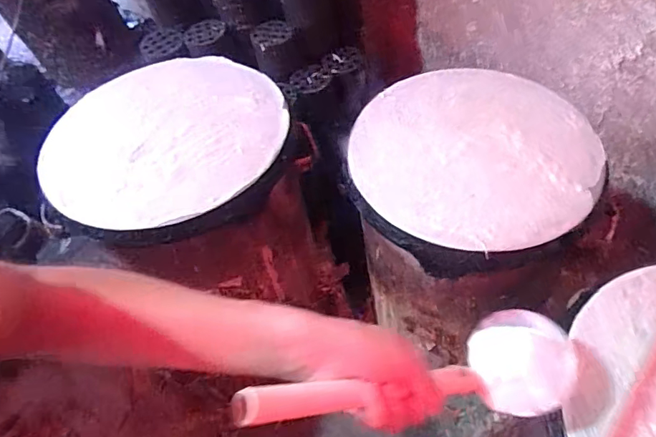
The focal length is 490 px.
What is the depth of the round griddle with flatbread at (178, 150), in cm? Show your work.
Edge pixels: (42, 196), (289, 107)
Physical size ~ 42.2 cm
Size in pixels = sqrt((289 - 42)**2 + (196 - 107)**2) = 263 px
Depth = focal length * physical size / size in pixels = 490 * 42.2 / 263 = 78.6 cm
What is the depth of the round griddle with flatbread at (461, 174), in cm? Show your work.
Edge pixels: (347, 174), (608, 174)
Physical size ~ 39.7 cm
Size in pixels = 608 - 347 = 261 px
Depth = focal length * physical size / size in pixels = 490 * 39.7 / 261 = 74.5 cm
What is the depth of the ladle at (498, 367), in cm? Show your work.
Edge pixels: (239, 391), (577, 380)
Physical size ~ 26.9 cm
Size in pixels = sqrt((577 - 239)**2 + (391 - 380)**2) = 338 px
Depth = focal length * physical size / size in pixels = 490 * 26.9 / 338 = 39.0 cm
